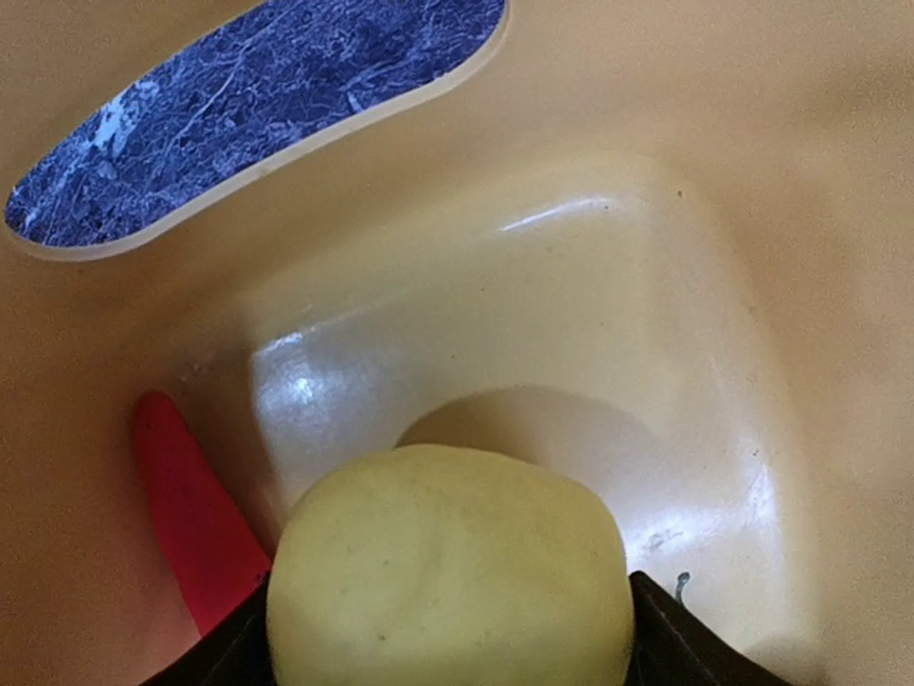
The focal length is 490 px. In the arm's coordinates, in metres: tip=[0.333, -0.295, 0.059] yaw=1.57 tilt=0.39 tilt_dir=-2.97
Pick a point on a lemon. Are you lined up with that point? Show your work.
Lemon: at (450, 570)
Spot straight below the gripper: (465, 533)
Offset right in the picture ≈ 0.001 m
Offset up in the picture ≈ 0.022 m (as if seen from straight overhead; perspective puts the point's pixel below the landing spot)
Picture right, in the arm's axes = (cos(yaw), sin(yaw)) = (cos(1.57), sin(1.57)) = (0.001, 1.000)
Picture up, in the arm's axes = (-sin(yaw), cos(yaw)) = (-1.000, 0.001)
Move = offset right × picture right + offset up × picture up = 0.001 × (0.001, 1.000) + 0.022 × (-1.000, 0.001) = (-0.022, 0.001) m
Goal = tip + move = (0.333, -0.295) + (-0.022, 0.001) = (0.311, -0.294) m
Length of the move = √((-0.022)² + 0.001²) = 0.022 m
Lined up (within 0.02 m)? 0.022 ≥ 0.02, so no
